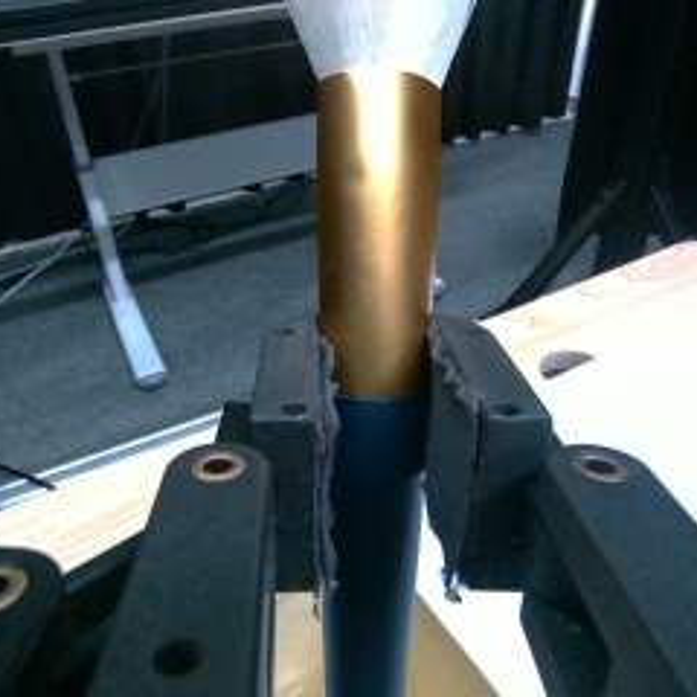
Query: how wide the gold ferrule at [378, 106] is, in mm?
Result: Maybe 16 mm.
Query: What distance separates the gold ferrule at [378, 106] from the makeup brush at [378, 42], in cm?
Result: I get 0.9 cm.
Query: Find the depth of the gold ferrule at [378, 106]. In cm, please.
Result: The depth is 8.7 cm.
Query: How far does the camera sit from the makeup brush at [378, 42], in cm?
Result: Around 8.7 cm.
